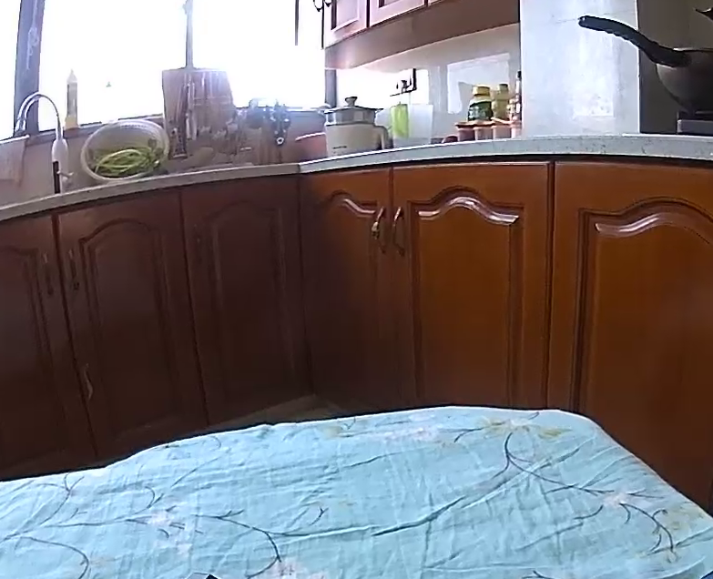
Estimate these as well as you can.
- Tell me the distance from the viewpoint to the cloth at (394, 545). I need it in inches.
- 13.1 inches
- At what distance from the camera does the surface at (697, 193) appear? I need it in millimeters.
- 683 millimeters
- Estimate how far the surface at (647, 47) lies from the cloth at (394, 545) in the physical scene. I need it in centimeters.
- 87.4 centimeters
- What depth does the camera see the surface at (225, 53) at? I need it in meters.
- 2.148 meters
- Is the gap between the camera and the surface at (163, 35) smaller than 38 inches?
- no
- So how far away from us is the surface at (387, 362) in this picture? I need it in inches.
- 55.1 inches
